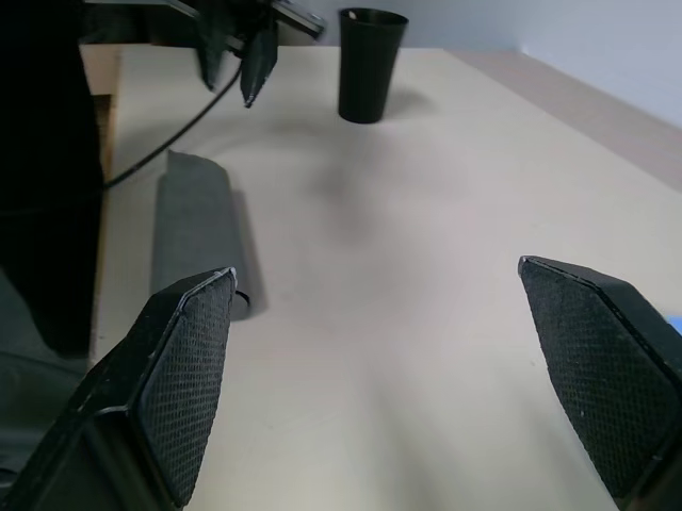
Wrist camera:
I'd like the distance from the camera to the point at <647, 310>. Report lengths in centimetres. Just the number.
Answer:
7
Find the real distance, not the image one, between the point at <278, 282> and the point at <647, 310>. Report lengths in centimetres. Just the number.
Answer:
25
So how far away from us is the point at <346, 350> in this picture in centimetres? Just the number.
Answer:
27
